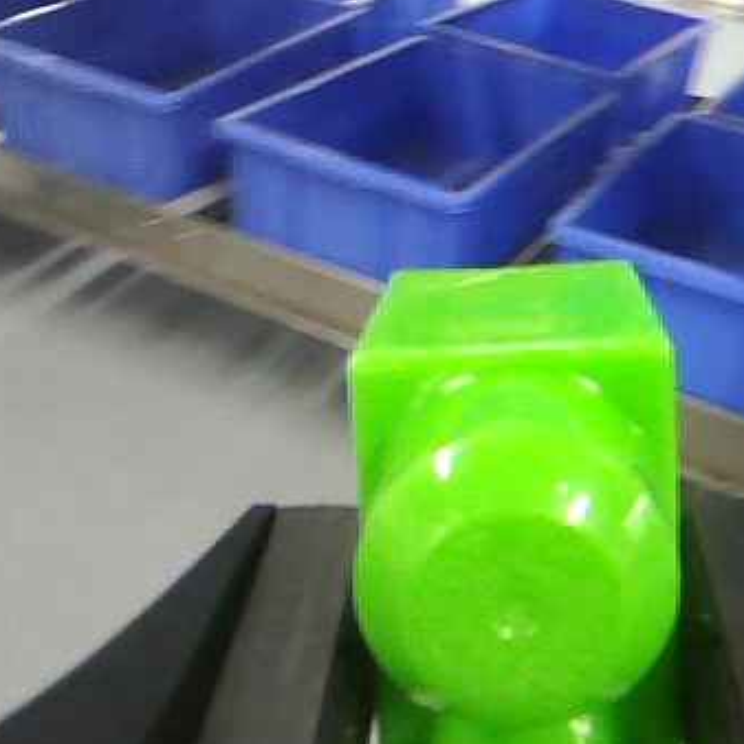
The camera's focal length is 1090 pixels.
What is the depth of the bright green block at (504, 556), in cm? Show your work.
Real span ≈ 3.0 cm
Opposite edges: (354, 562), (679, 551)
Apparent span = √((679 - 354)² + (562 - 551)²) = 325 px
Depth = focal length × real span / apparent span = 1090 × 3.0 / 325 = 10.1 cm
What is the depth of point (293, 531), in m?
0.112
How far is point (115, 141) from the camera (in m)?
1.432
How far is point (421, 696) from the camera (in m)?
0.101
